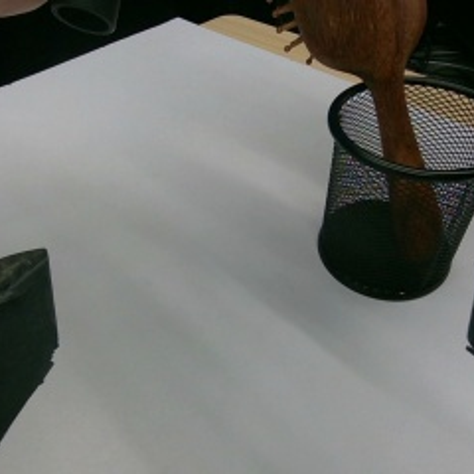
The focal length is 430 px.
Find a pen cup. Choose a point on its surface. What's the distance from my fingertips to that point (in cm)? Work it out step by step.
Where the fingertips would meet: pixel (256, 261), depth ~ 11.2 cm
Pen cup: pixel (469, 133), depth ~ 22.5 cm
Ahead = object depth - fingertip depth = 22.5 - 11.2 = 11.3 cm
Right of the fingertips ~ 12.1 cm
Down from the fingertips ~ -6.1 cm
Total distance = sqrt(ahead**2 + right**2 + down**2) = sqrt(11.3**2 + 12.1**2 + (-6.1)**2) = 17.6 cm
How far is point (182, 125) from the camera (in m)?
0.398
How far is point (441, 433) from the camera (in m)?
0.201
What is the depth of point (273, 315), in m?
0.252
